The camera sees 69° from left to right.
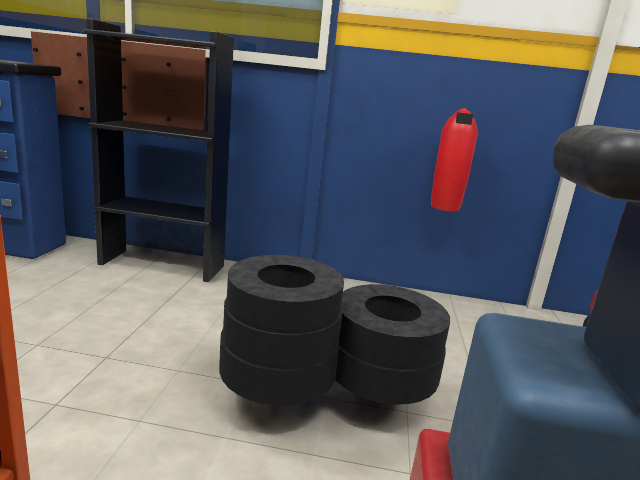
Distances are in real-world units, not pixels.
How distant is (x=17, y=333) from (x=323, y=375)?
181.4 centimetres

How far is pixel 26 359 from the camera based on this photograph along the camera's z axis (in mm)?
2424

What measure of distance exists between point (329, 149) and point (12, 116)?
87.24 inches

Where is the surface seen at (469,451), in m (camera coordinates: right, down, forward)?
(0.381, 0.539, 1.196)

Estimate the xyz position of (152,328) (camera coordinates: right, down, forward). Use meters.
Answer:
(-1.013, 0.535, 2.838)

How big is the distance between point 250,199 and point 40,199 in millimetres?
1572

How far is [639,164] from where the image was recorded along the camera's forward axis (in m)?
0.845

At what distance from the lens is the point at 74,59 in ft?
11.894

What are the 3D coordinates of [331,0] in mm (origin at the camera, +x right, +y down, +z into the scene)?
(80, -1658, 3250)

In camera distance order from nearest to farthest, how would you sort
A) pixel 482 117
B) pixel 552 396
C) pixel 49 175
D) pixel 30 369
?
pixel 552 396, pixel 30 369, pixel 482 117, pixel 49 175

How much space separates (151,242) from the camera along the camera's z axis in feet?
13.319

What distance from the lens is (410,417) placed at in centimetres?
231.0

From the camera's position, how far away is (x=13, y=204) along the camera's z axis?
11.184 feet

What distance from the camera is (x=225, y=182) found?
3580mm

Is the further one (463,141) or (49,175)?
(49,175)

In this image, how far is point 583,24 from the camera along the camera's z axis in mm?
3117

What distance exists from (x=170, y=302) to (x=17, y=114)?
5.515 ft

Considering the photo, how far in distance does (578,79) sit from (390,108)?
1283mm

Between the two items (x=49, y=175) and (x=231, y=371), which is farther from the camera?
(x=49, y=175)

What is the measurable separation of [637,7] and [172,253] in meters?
3.810

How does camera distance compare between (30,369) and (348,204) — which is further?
(348,204)

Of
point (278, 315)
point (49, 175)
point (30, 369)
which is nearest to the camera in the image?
point (278, 315)

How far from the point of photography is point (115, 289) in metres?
3.271
